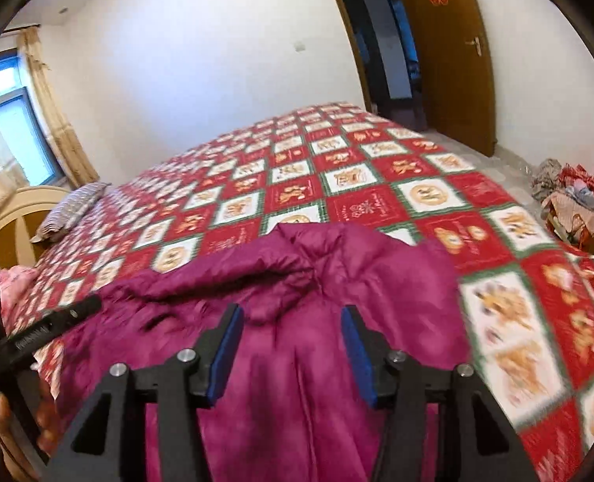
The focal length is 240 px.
depth check: the spot at pixel (106,327) vs the spot at pixel (484,277), which is farther
The spot at pixel (106,327)
distance from the spot at pixel (428,120) to the spot at pixel (166,416)?
About 273.3 centimetres
Measure how much further back the spot at pixel (474,324) is relative to the spot at pixel (166,416).
About 9.6 centimetres
How far is the spot at pixel (112,231) from where the picture was taken?
About 52.2 centimetres
what depth is the spot at pixel (428,120) at
About 199.7 centimetres
Report the depth value at the spot at pixel (452,357).
About 10.6 centimetres
